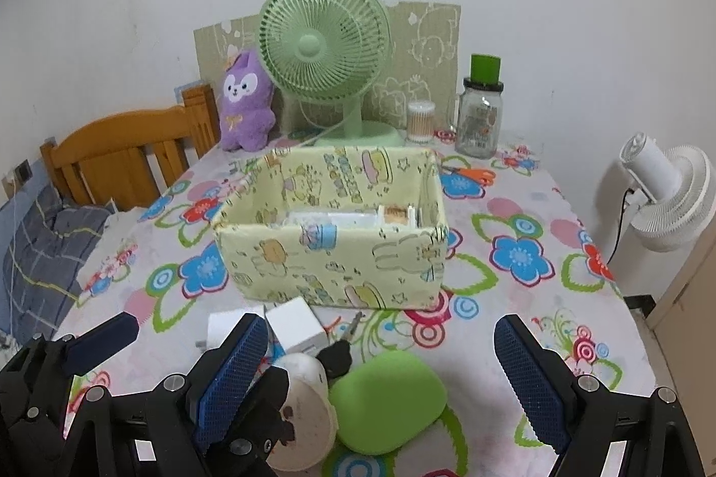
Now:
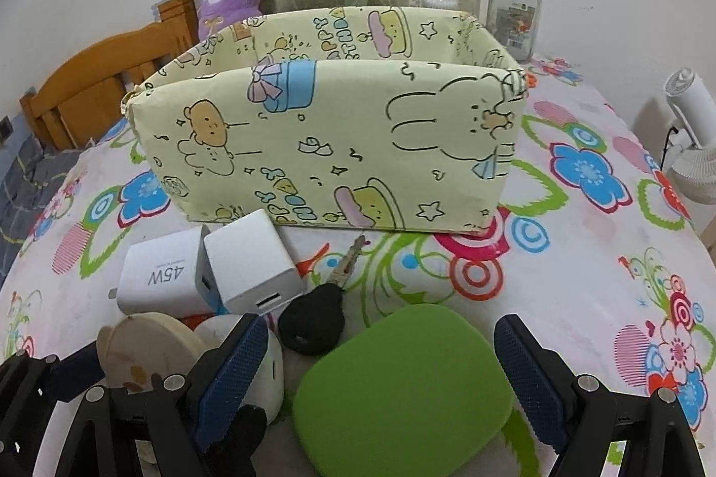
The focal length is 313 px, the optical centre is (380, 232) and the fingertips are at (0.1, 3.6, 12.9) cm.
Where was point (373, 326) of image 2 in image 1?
[367, 363]
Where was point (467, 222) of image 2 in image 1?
[421, 303]
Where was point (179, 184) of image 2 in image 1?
[246, 278]
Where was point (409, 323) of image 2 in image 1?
[389, 362]
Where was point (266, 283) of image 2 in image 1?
[308, 339]
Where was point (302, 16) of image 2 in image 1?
[315, 152]
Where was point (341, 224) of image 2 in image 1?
[348, 305]
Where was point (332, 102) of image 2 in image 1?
[344, 247]
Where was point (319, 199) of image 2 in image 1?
[335, 292]
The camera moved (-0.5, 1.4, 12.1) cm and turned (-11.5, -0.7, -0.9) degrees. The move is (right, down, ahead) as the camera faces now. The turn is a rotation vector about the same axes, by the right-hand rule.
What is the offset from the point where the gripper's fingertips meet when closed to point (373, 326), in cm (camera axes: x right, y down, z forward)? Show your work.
Same point in image 1: (367, 363)
Lens distortion: too large to triangulate
Estimated depth: about 13.5 cm
Right of the camera = (x - centre x) * depth / focal length = (373 - 380) * 13.5 / 313 = -0.3 cm
Down from the camera = (y - centre y) * depth / focal length = (326 - 232) * 13.5 / 313 = 4.1 cm
Offset = (right, down, depth) - fingertips = (-0.3, 4.1, 13.5) - (0.1, 3.6, 12.9) = (-0.4, 0.5, 0.6) cm
Would the fingertips close on that exact spot? yes
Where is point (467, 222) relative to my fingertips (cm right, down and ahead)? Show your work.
Same point in image 1: (421, 303)
Lens distortion: small
Without the rotation = (421, 303) rotated by (11.5, 0.7, 0.9) degrees = (423, 240)
Disparity in x = 423 - 467 = -44 px
Pixels from centre = 423 - 380 = 43 px
Depth = (focal length * move right - pixels from centre * move ahead) / disparity = (313 * (-0.5) - 43 * 12.1) / (-44) = (-156.5 - 520.3) / (-44) = -676.8 / (-44) = 15.4 cm
Right of the camera = (x - centre x) * depth / focal length = (467 - 380) * 15.4 / 313 = 4.3 cm
Down from the camera = (y - centre y) * depth / focal length = (222 - 232) * 15.4 / 313 = -0.5 cm
Offset = (right, down, depth) - fingertips = (4.3, -0.5, 15.4) - (0.1, 3.6, 12.9) = (4.2, -4.1, 2.5) cm
Would the fingertips close on that exact spot? no
